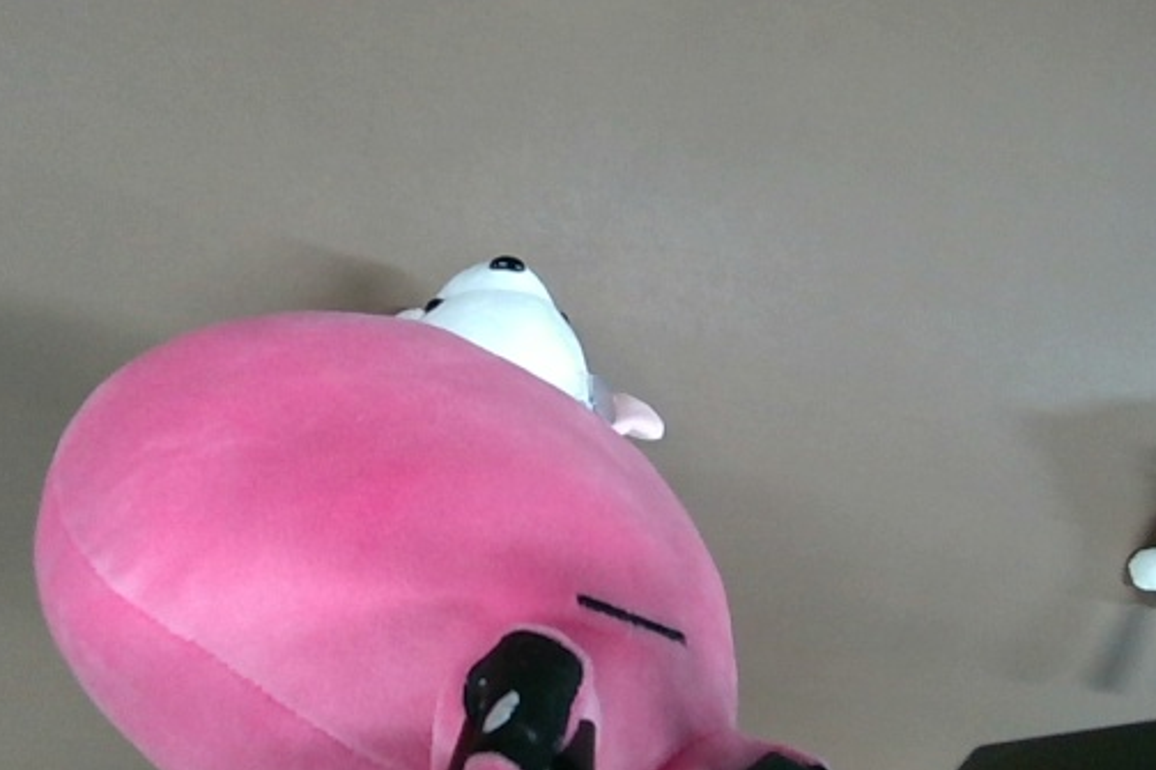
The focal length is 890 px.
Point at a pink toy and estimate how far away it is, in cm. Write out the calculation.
Location: (306, 509)
Endpoints: (40, 587), (720, 587)
Apparent size = 720 − 40 = 680 px
Physical size ≈ 14.8 cm
Distance = focal length × physical size / apparent size = 890 × 14.8 / 680 = 19.4 cm
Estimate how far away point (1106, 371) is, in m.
0.752
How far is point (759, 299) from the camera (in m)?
0.611
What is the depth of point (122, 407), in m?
0.204
